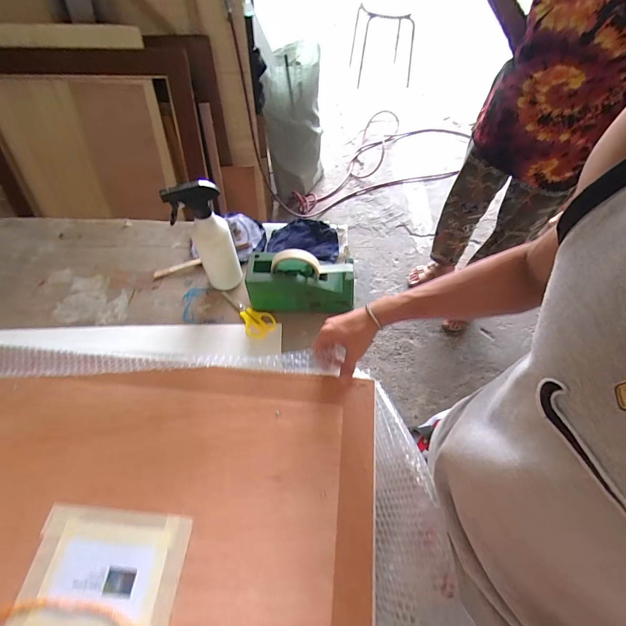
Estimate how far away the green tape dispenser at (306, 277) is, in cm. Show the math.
Edge pixels: (244, 280), (354, 282)
Physical size across the line of sight ≈ 20.9 cm
Size in pixels = √((354 − 244)² + (282 − 280)²) = 110 px
Focal length ≈ 340 px
Depth = focal length × physical size / size in pixels = 340 × 20.9 / 110 = 64.6 cm
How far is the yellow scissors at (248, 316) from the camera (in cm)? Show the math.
Edge pixels: (220, 294), (275, 321)
Physical size across the line of sight ≈ 12.3 cm
Size in pixels = √((275 − 220)² + (321 − 294)²) = 61 px
Depth = focal length × physical size / size in pixels = 340 × 12.3 / 61 = 68.6 cm
